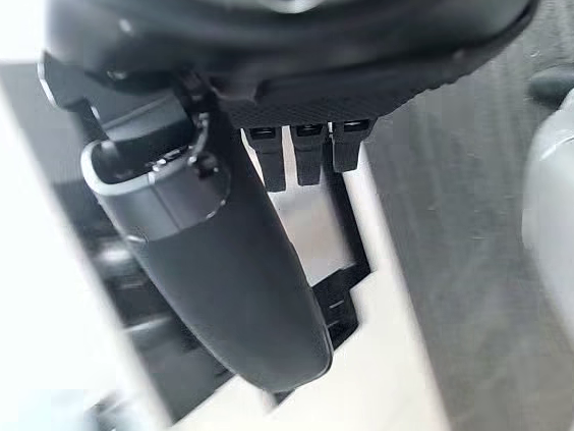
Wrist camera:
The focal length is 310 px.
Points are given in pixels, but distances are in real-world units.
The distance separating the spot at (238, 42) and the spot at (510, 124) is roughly 74.0 cm.
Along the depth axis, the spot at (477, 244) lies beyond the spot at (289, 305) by 64.9 cm.
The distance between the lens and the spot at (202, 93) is 6.3 cm.
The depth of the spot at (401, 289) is 89.6 cm.
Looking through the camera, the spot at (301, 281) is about 9.4 cm away.
